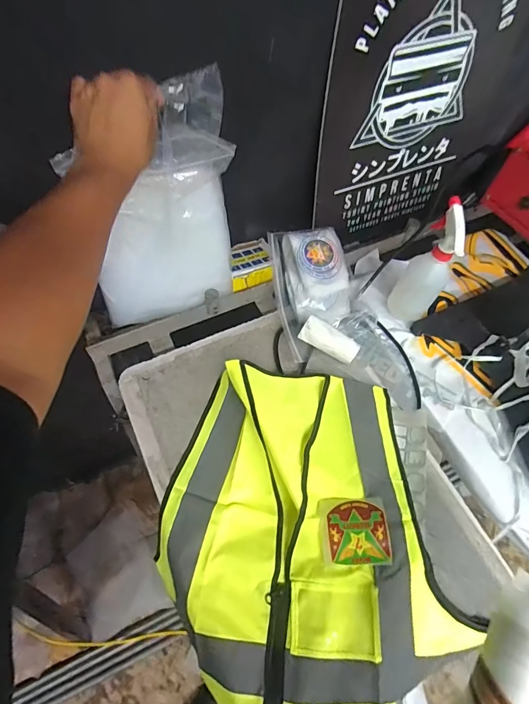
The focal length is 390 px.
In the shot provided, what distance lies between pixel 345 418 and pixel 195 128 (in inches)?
17.77

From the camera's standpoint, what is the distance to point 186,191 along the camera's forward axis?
1.786 feet

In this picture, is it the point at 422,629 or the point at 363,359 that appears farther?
the point at 363,359

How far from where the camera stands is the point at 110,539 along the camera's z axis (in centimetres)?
132.5

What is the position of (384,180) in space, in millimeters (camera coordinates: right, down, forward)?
(242, -348, 792)

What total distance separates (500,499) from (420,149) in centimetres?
65.6

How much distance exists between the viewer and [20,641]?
1.082 metres

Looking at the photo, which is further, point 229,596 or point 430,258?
point 430,258

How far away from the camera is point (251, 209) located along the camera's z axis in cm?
73.2

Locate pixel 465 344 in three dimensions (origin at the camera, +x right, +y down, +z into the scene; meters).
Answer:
(0.368, -0.014, 0.716)

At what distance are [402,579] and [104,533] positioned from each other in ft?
3.726

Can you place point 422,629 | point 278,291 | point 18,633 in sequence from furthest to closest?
point 18,633, point 278,291, point 422,629

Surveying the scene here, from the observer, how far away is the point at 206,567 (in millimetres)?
521

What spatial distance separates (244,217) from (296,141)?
15.6 centimetres

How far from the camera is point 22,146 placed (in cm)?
50.6

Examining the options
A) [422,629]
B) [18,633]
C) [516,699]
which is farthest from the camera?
[18,633]

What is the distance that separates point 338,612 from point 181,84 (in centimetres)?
64.5

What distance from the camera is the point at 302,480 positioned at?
56.0cm

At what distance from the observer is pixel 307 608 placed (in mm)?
492

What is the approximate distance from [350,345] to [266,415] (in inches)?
7.65

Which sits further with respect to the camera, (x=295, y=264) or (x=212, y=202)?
(x=295, y=264)

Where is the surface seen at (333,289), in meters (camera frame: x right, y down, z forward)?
(0.129, -0.117, 0.733)

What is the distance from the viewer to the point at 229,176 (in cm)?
66.5
